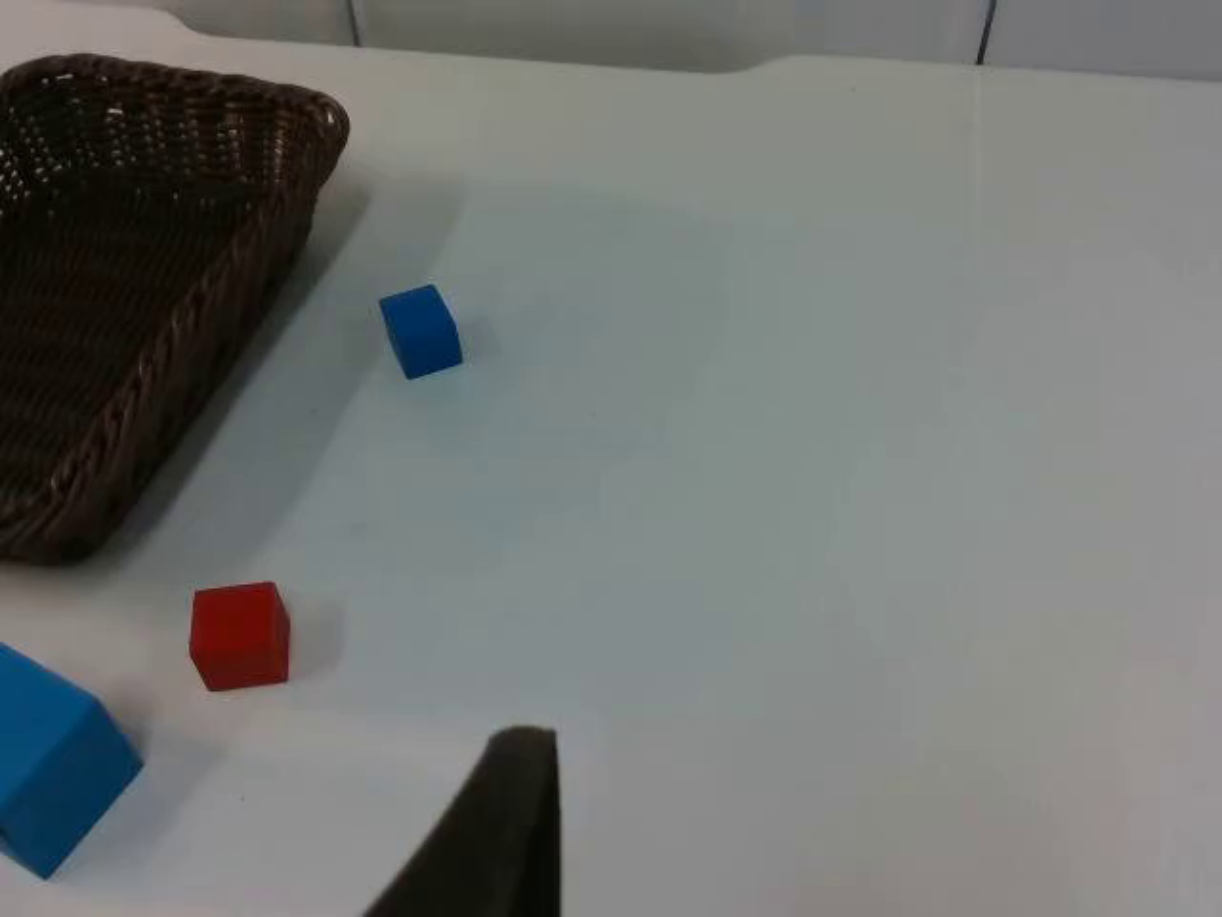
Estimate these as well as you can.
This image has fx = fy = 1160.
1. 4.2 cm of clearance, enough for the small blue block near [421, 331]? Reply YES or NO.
YES.
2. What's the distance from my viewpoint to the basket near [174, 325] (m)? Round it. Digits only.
0.49
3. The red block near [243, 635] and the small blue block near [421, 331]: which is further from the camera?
small blue block
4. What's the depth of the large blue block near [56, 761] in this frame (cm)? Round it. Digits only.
38
